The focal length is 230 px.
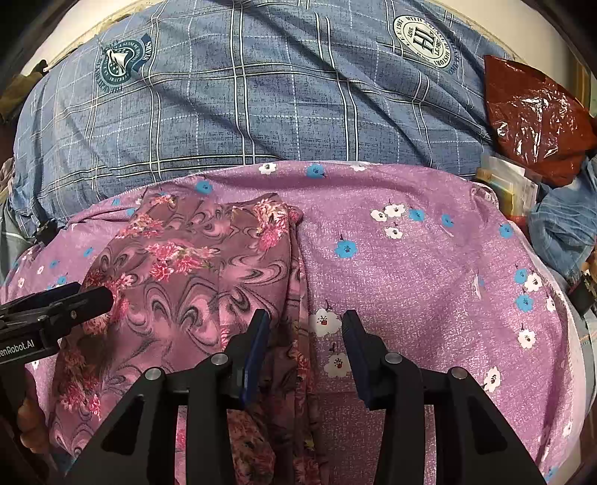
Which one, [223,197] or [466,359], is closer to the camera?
[466,359]

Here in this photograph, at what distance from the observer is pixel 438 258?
0.192 meters

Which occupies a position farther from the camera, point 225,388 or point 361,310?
point 361,310

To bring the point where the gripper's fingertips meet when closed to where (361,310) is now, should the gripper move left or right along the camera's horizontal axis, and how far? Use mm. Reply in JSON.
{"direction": "right", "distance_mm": 46}

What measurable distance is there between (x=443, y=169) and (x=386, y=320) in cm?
31.2

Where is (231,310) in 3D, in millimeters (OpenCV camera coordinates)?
(-44, 34, 134)

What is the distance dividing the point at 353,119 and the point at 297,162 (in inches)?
4.47

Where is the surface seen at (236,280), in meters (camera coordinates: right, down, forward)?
(-0.044, 0.017, 0.146)

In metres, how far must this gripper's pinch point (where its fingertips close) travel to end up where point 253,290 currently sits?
0.039

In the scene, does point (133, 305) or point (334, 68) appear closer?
point (133, 305)

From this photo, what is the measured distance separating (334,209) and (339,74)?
0.202m

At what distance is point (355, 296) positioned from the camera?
184 mm

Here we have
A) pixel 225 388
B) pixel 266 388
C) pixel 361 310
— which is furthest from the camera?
pixel 361 310

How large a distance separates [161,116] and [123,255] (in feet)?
0.794

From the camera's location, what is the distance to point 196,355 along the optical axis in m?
0.112

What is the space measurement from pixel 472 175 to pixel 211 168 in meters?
0.462

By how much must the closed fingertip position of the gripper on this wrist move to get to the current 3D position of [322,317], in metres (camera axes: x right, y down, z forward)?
(0.014, 0.010, 0.038)

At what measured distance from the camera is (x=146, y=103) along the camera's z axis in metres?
0.240

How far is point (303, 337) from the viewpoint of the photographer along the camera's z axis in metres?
0.138

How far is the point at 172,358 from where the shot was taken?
105mm

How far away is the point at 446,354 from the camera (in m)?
0.110

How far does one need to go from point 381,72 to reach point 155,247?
0.366 meters

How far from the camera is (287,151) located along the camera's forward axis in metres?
0.293

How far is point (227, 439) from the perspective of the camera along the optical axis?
0.045 metres

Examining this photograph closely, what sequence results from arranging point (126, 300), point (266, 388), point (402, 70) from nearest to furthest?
point (266, 388), point (126, 300), point (402, 70)

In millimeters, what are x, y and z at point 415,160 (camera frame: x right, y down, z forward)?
(183, -152, 316)

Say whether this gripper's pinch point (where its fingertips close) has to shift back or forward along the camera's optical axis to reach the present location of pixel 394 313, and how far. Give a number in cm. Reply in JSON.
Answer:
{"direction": "forward", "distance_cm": 3.8}
